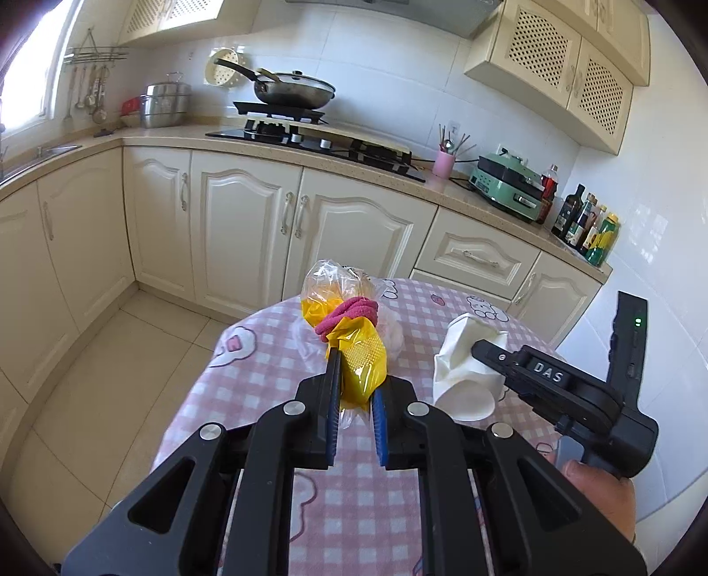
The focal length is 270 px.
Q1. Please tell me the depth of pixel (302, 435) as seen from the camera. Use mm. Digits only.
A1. 69

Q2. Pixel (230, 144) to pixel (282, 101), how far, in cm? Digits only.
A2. 29.0

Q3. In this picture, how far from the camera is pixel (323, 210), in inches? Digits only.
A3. 31.4

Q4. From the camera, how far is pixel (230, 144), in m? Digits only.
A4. 0.695

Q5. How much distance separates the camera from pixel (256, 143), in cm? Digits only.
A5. 73.1

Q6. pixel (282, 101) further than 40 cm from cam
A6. Yes

